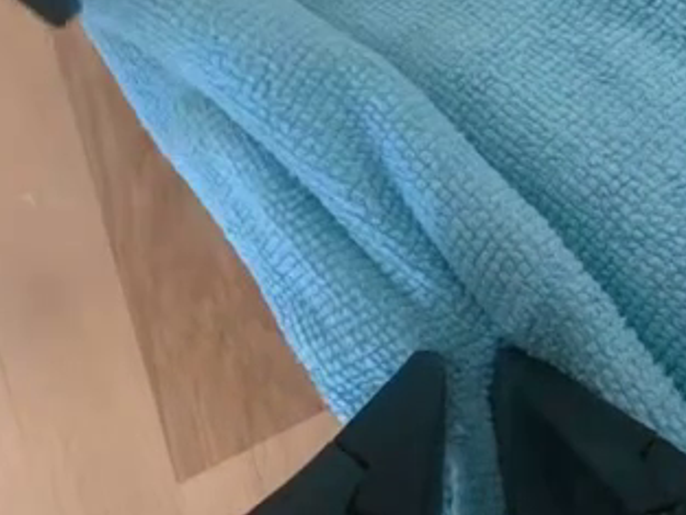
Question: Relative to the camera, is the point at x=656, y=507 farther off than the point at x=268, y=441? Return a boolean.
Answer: false

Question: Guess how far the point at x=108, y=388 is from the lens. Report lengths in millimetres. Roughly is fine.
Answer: 135 mm or so.

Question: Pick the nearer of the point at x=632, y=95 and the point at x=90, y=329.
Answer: the point at x=632, y=95

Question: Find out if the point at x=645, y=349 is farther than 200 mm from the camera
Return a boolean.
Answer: false

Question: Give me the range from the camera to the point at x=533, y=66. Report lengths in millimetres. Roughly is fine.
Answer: Somewhere near 112 mm.

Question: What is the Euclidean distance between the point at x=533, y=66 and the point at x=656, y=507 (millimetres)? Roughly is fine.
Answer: My estimate is 75 mm.

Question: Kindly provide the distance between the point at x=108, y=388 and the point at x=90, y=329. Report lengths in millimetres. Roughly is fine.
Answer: Estimated: 12 mm.

